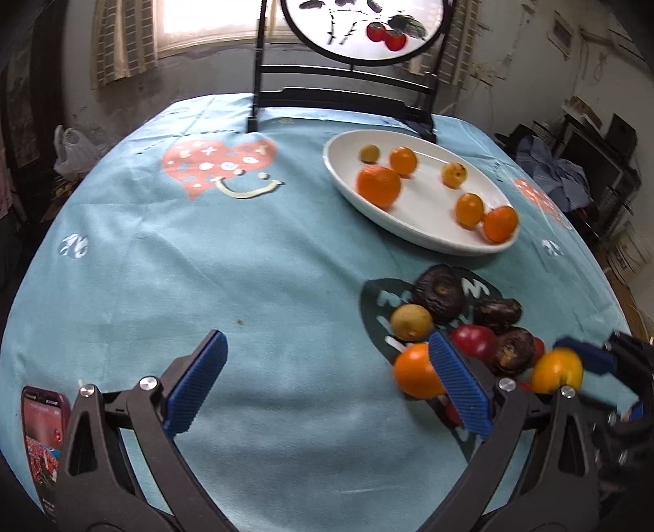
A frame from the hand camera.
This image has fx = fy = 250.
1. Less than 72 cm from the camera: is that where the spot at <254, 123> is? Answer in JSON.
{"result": true}
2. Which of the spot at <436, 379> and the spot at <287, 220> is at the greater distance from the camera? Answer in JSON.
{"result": "spot at <287, 220>"}
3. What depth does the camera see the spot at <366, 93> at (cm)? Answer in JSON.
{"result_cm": 92.0}
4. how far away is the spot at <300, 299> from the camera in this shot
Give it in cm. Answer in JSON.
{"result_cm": 18.0}
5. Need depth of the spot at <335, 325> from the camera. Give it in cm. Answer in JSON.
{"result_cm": 17.2}
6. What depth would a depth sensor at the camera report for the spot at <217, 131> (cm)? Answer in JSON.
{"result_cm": 34.7}
